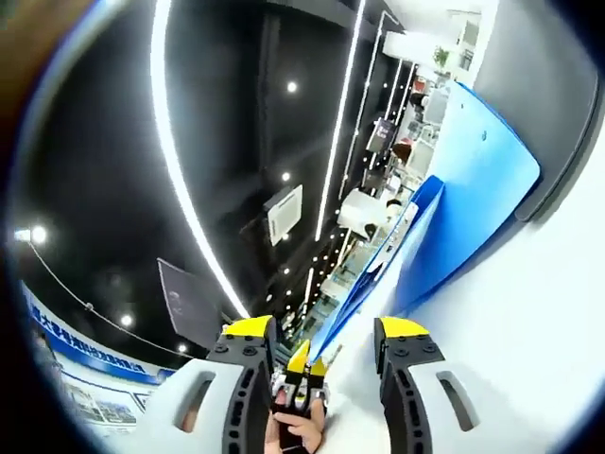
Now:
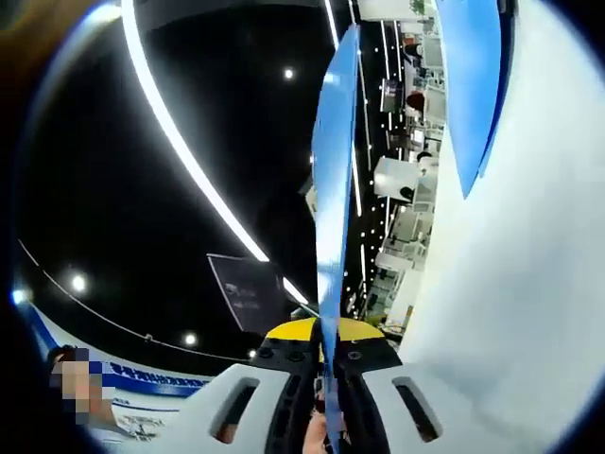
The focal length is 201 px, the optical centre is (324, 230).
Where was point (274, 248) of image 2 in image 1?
[227, 255]
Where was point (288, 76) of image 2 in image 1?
[291, 88]
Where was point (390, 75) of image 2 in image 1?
[390, 113]
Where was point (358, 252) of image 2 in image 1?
[306, 274]
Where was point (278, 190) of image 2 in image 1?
[244, 198]
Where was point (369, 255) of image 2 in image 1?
[316, 280]
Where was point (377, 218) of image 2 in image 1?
[333, 246]
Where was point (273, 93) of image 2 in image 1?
[268, 101]
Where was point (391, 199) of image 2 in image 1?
[352, 232]
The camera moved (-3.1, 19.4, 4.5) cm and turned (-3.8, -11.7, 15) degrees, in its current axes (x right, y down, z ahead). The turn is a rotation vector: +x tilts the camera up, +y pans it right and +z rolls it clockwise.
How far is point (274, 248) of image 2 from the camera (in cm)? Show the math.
Match in image 1: (227, 255)
Lens distortion: too large to triangulate
Depth ≈ 328.5 cm
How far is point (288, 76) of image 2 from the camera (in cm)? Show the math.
Match in image 1: (291, 88)
Lens distortion: too large to triangulate
Depth ≈ 238.5 cm
